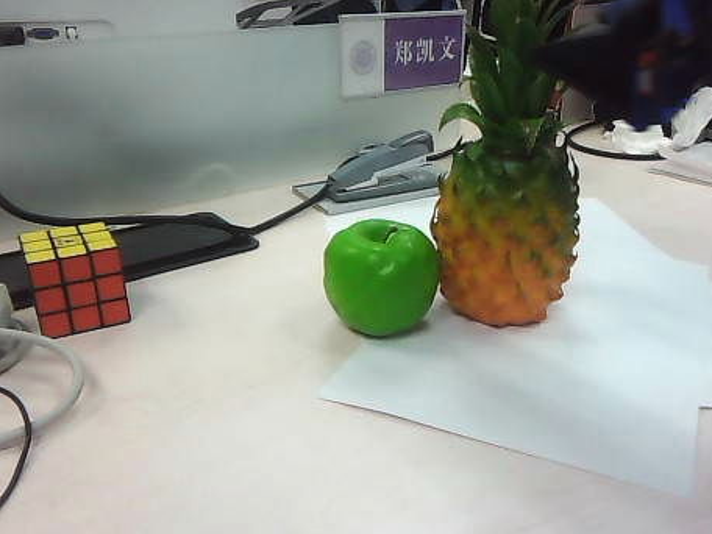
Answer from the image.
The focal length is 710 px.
Work out whether the spot at pixel column 539, row 317 or the spot at pixel column 280, row 530 is the more distant one. -> the spot at pixel column 539, row 317
Estimate the distance between the camera and the spot at pixel column 231, row 222. [cm] -> Approximately 68.7 cm.
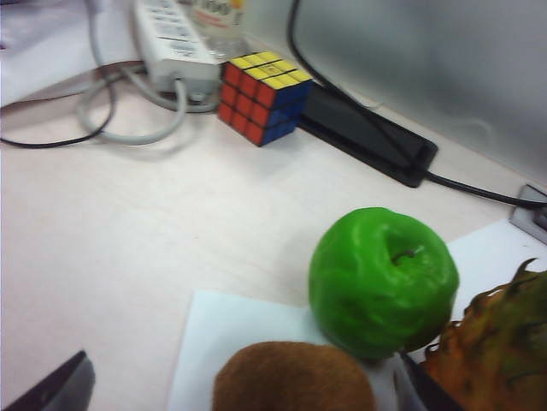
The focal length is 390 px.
Work out whether the spot at pixel column 227, row 174 or the spot at pixel column 190, row 21 is the more distant one. -> the spot at pixel column 190, row 21
Estimate the distance between the camera and the spot at pixel column 256, row 81. [cm] -> Approximately 32.4 cm.
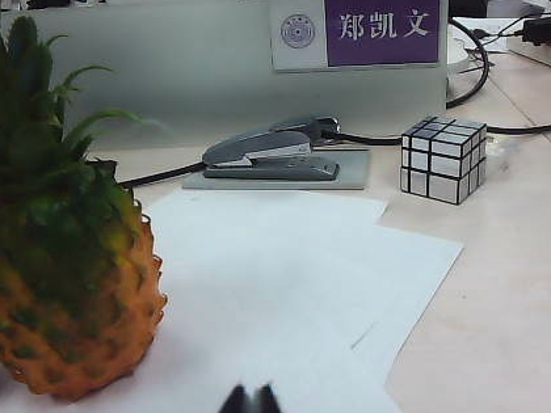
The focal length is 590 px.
Work out whether the spot at pixel column 264, row 45 or the spot at pixel column 194, row 266 is the more distant one. -> the spot at pixel column 264, row 45
Estimate the distance between the camera and the spot at pixel column 340, row 139. [cm] -> Approximately 65.5 cm.
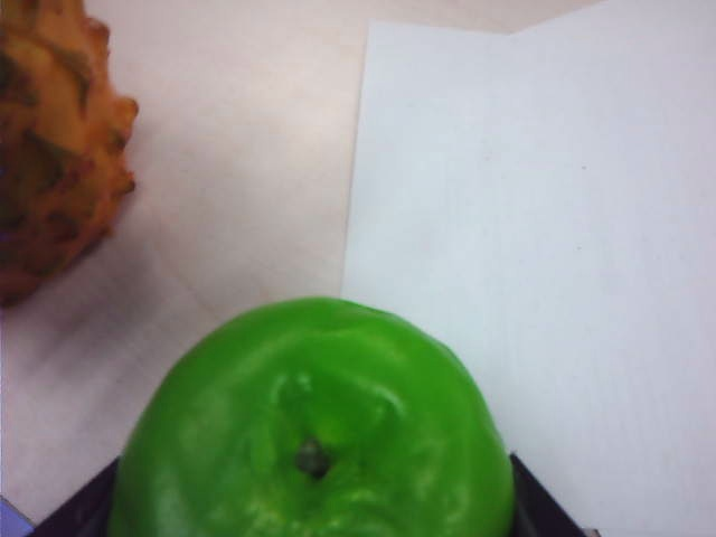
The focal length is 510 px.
Work out whether the spot at pixel column 549, row 299 or the spot at pixel column 581, row 17 is the more distant one. -> the spot at pixel column 581, row 17
Estimate the distance between the camera and the spot at pixel column 162, row 422. [cm] -> Approximately 8.6 cm.
